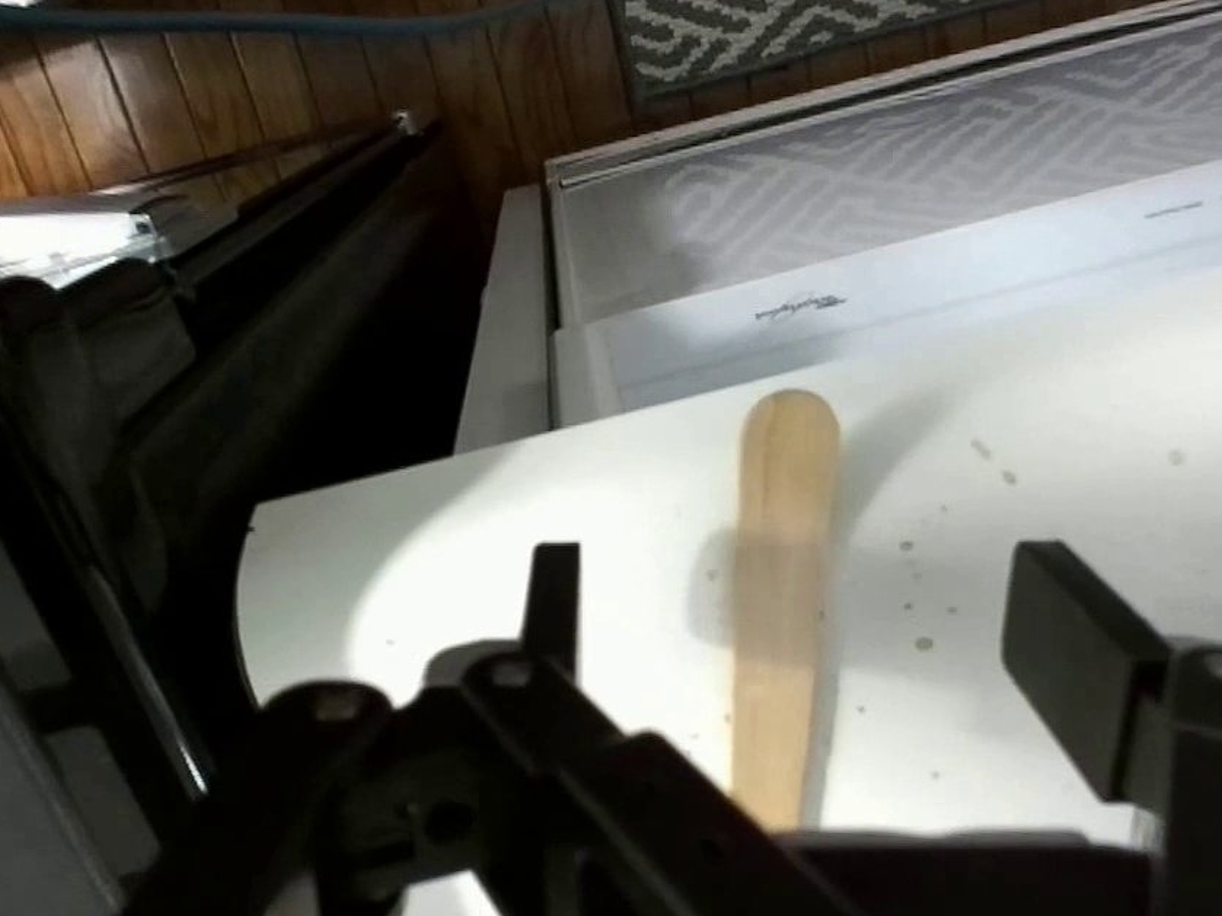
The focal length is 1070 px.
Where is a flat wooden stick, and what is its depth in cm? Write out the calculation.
Location: (781, 580)
Opposite edges: (728, 606), (827, 613)
Apparent size = √((827 − 728)² + (613 − 606)²) = 99 px
Real size ≈ 1.8 cm
Depth = focal length × real size / apparent size = 1070 × 1.8 / 99 = 19.5 cm
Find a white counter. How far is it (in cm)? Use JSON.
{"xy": [1206, 465], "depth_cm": 18.5}
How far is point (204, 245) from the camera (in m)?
0.303
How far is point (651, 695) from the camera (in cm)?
19.8
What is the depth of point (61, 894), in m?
0.168
